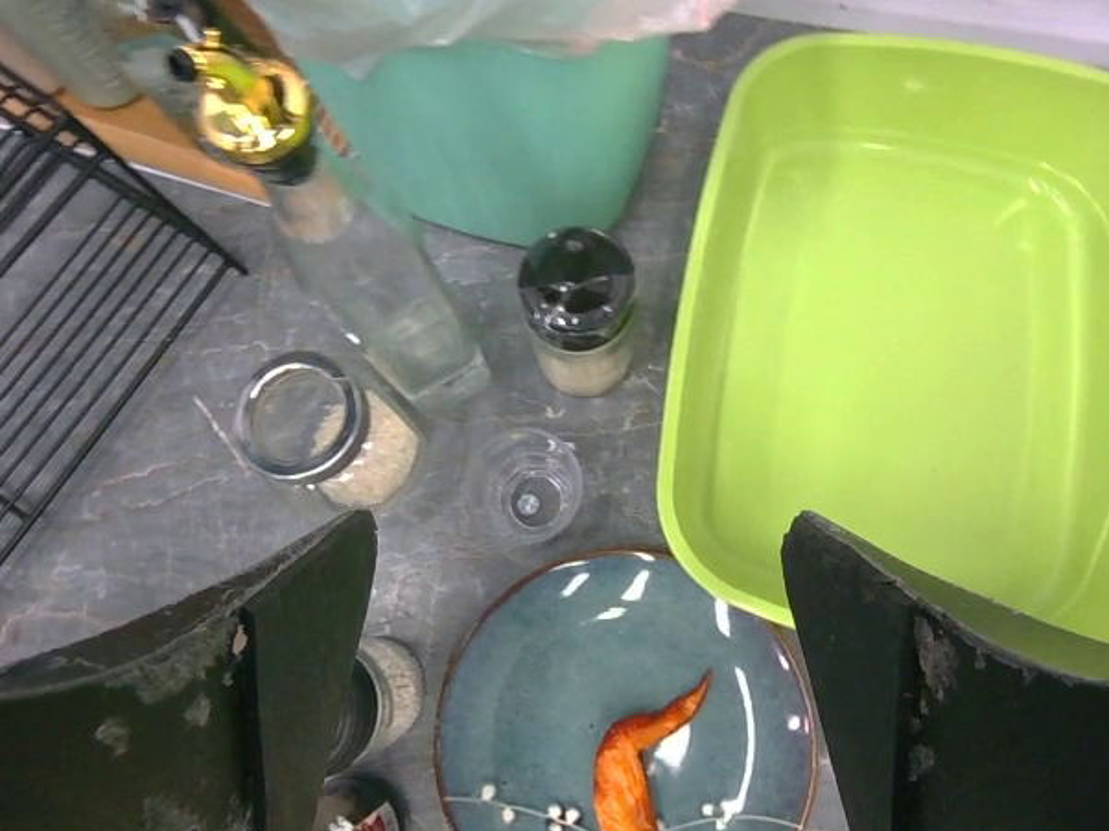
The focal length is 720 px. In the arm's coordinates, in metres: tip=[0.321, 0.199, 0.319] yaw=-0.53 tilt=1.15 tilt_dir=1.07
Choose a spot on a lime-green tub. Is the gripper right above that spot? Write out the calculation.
Lime-green tub: at (927, 354)
Spot straight below the gripper: (608, 603)
Offset right in the picture ≈ 0.211 m
Offset up in the picture ≈ 0.156 m
Picture right, in the arm's axes = (cos(yaw), sin(yaw)) = (cos(-0.53), sin(-0.53)) = (0.863, -0.506)
Picture up, in the arm's axes = (-sin(yaw), cos(yaw)) = (0.506, 0.863)
Move = offset right × picture right + offset up × picture up = 0.211 × (0.863, -0.506) + 0.156 × (0.506, 0.863) = (0.261, 0.028) m
Goal = tip + move = (0.321, 0.199) + (0.261, 0.028) = (0.582, 0.227) m
Distance to move = √(0.261² + 0.028²) = 0.262 m
Lined up (within 0.02 m)? 0.262 ≥ 0.02, so no
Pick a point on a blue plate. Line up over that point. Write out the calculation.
Blue plate: at (603, 636)
Spot straight below the gripper: (608, 603)
Offset right in the picture ≈ -0.003 m
Offset up in the picture ≈ -0.019 m
Picture right, in the arm's axes = (cos(yaw), sin(yaw)) = (cos(-0.53), sin(-0.53)) = (0.863, -0.506)
Picture up, in the arm's axes = (-sin(yaw), cos(yaw)) = (0.506, 0.863)
Move = offset right × picture right + offset up × picture up = -0.003 × (0.863, -0.506) + (-0.019) × (0.506, 0.863) = (-0.012, -0.015) m
Goal = tip + move = (0.321, 0.199) + (-0.012, -0.015) = (0.309, 0.184) m
Distance to move = √((-0.012)² + (-0.015)²) = 0.019 m
Lined up already (within 0.02 m)? 0.019 < 0.02, so yes
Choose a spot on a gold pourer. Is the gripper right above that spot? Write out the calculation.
Gold pourer: at (255, 109)
Spot straight below the gripper: (608, 603)
Offset right in the picture ≈ -0.100 m
Offset up in the picture ≈ 0.137 m
Picture right, in the arm's axes = (cos(yaw), sin(yaw)) = (cos(-0.53), sin(-0.53)) = (0.863, -0.506)
Picture up, in the arm's axes = (-sin(yaw), cos(yaw)) = (0.506, 0.863)
Move = offset right × picture right + offset up × picture up = -0.100 × (0.863, -0.506) + 0.137 × (0.506, 0.863) = (-0.017, 0.169) m
Goal = tip + move = (0.321, 0.199) + (-0.017, 0.169) = (0.304, 0.368) m
Distance to move = √((-0.017)² + 0.169²) = 0.170 m
Lined up (within 0.02 m)? 0.170 ≥ 0.02, so no
